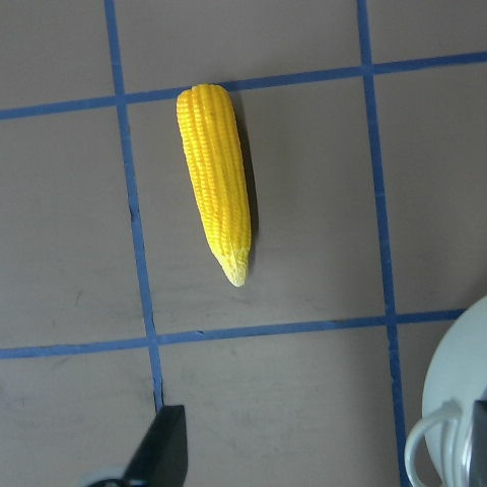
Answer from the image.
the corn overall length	18.4 centimeters
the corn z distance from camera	41.0 centimeters
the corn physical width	4.7 centimeters
